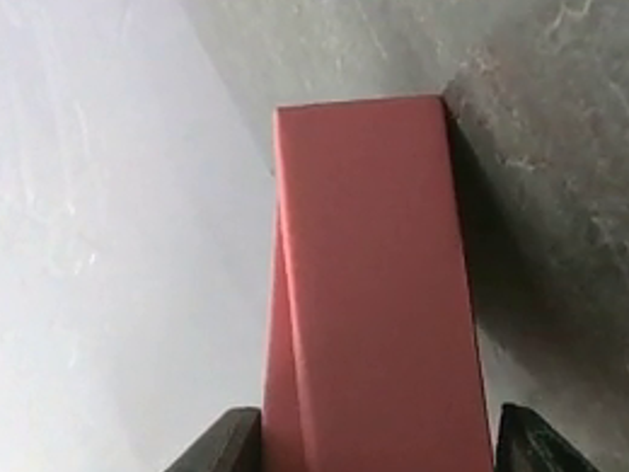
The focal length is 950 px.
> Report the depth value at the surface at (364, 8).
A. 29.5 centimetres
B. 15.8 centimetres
B.
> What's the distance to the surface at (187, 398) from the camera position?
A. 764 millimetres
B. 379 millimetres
A.
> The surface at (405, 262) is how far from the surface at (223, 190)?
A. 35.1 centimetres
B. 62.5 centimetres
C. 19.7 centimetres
B.
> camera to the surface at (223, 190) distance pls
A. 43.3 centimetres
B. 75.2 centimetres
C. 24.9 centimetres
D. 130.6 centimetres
B.
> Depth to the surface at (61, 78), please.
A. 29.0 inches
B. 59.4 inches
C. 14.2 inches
A.
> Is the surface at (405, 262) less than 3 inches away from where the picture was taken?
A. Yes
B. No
B.
